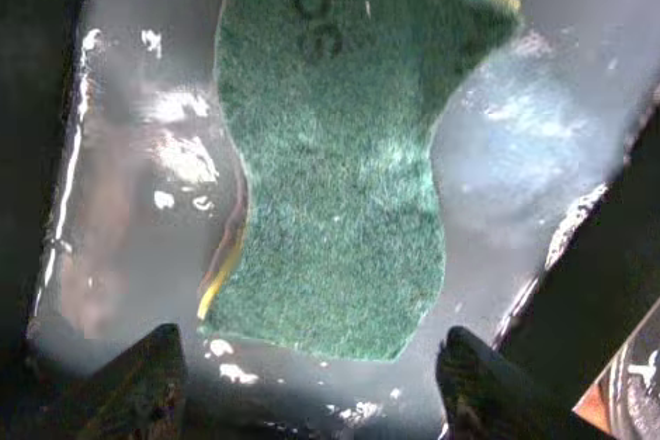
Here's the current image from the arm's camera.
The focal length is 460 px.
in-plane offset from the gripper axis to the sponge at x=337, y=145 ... 8 mm right, 28 mm up.
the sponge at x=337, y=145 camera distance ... 125 mm.
